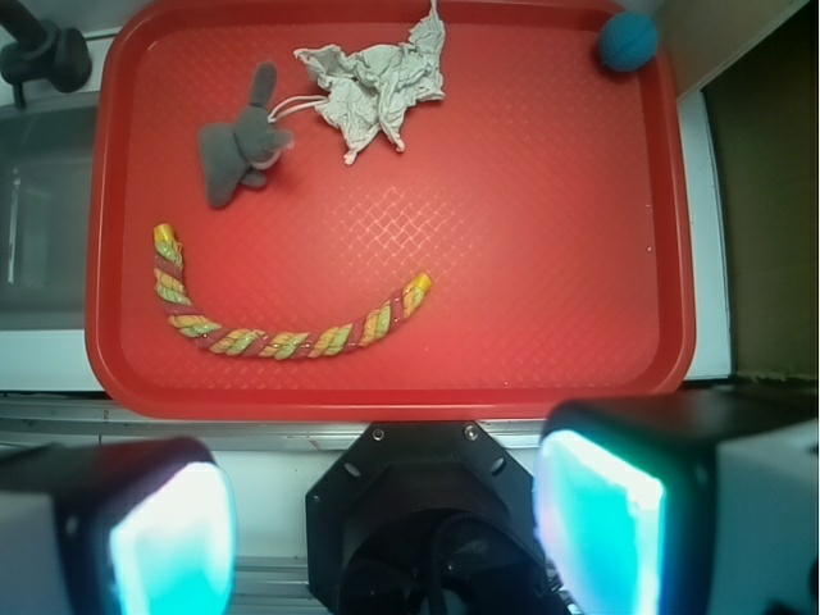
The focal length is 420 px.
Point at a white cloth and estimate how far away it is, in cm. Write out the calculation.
Location: (377, 82)
Endpoints: (318, 111), (438, 68)
Size in the image = √((438 - 318)² + (111 - 68)²) = 127 px
True size ≈ 8.7 cm
Distance from the camera = focal length · true size / size in the image = 420 · 8.7 / 127 = 28.8 cm
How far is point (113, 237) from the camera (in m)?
0.28
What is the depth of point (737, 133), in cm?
29.6
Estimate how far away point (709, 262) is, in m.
0.31
